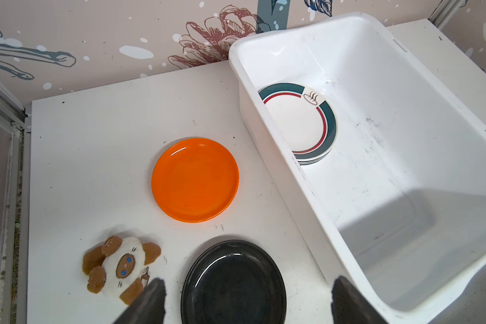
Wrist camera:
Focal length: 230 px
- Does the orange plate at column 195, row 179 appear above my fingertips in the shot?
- Yes
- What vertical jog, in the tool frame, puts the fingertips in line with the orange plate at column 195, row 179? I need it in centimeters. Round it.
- 14 centimetres down
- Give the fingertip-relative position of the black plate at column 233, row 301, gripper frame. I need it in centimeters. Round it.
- 2 centimetres to the left, 25 centimetres down and 15 centimetres forward
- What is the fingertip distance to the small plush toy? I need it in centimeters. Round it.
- About 30 centimetres
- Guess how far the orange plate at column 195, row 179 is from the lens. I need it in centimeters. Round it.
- About 42 centimetres
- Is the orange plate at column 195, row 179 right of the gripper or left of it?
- Left
